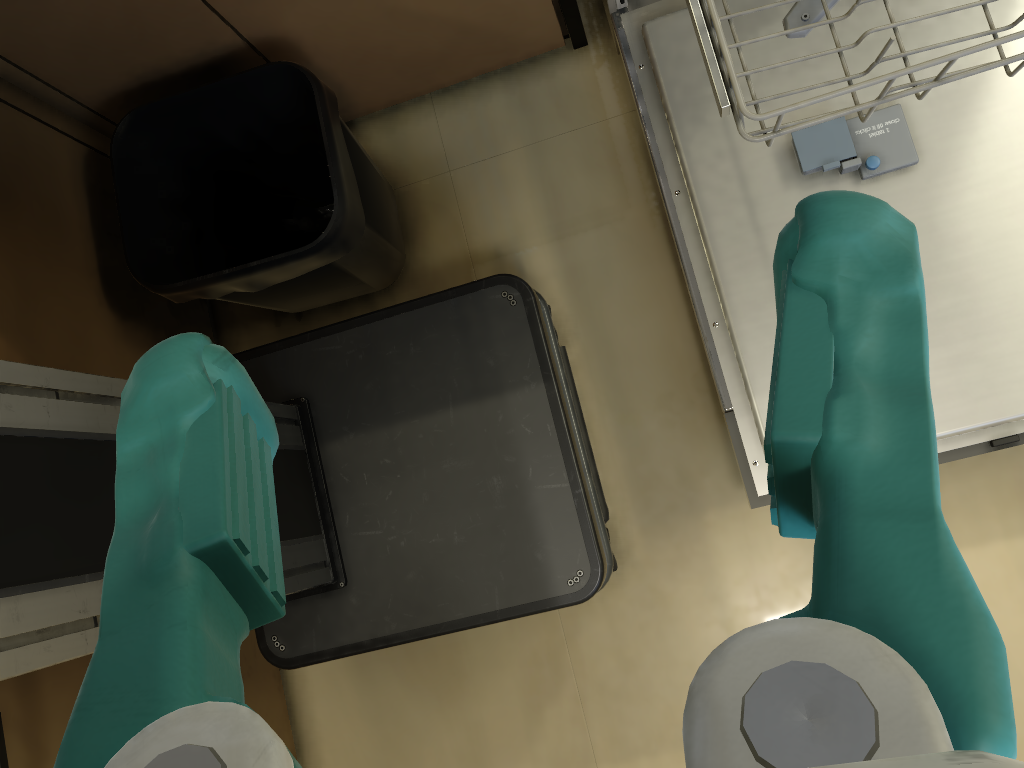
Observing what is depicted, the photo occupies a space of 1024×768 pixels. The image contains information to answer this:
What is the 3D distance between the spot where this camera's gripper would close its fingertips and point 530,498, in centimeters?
90.9

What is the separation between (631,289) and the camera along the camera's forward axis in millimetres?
1267

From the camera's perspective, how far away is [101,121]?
3.932ft

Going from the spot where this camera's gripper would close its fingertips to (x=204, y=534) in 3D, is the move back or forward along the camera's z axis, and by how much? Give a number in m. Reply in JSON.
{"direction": "back", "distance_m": 0.029}

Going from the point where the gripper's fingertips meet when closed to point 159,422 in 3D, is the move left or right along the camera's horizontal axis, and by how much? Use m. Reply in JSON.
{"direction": "left", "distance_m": 0.044}

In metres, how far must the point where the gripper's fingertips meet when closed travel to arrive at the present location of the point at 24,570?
0.588

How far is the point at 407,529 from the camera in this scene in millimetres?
1048

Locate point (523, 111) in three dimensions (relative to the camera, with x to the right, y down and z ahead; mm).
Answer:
(18, -415, 1328)

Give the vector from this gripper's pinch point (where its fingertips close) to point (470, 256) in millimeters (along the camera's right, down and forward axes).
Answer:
(-62, -186, 1202)

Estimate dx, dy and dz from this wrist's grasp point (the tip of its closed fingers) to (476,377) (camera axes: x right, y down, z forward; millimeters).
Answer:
(-42, 0, 925)

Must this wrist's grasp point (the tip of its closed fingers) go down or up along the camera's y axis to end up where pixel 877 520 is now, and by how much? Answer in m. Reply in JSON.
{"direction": "down", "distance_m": 0.020}

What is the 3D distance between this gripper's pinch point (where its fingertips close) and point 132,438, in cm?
5.1

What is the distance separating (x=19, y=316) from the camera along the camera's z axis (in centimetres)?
97.5

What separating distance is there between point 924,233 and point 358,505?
75.4cm

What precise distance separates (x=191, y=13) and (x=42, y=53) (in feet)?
0.601

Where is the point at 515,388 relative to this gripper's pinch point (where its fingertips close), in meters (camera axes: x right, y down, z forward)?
(0.005, 0.013, 0.914)

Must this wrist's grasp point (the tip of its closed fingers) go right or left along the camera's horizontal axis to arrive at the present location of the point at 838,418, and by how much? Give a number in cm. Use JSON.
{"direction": "right", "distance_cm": 3.2}

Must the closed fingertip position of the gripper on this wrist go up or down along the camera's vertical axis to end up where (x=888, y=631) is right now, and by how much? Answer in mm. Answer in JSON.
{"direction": "down", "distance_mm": 27}

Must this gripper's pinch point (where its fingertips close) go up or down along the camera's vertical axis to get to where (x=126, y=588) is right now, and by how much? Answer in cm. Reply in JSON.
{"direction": "down", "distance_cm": 3.0}

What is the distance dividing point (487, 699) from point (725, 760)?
4.159 ft
